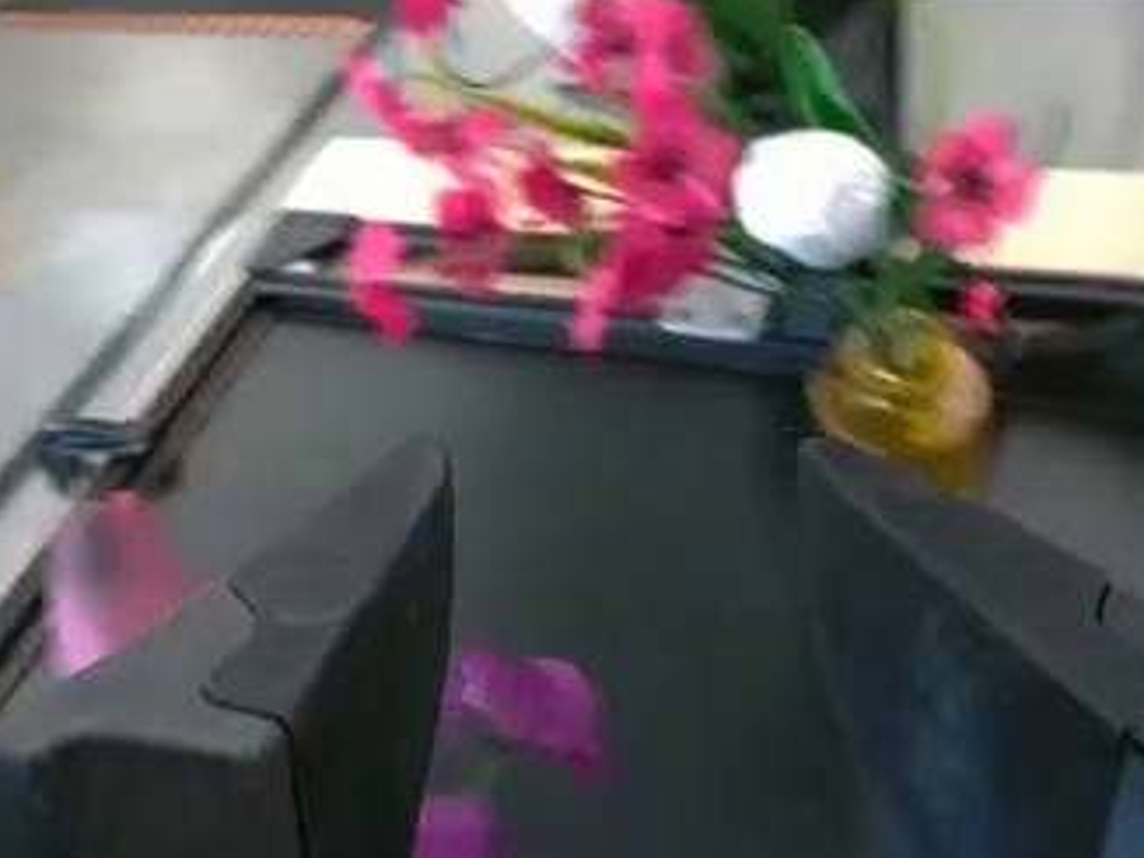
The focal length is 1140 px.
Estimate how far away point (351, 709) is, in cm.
6.8
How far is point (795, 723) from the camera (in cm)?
47.2
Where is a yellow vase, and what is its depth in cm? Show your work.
Location: (904, 404)
Opposite edges: (830, 350), (986, 429)
Apparent size = sqrt((986 - 830)^2 + (429 - 350)^2) = 175 px
Actual size: about 7.2 cm
Depth = focal length * actual size / apparent size = 1140 * 7.2 / 175 = 46.9 cm
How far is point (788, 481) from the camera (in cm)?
56.5
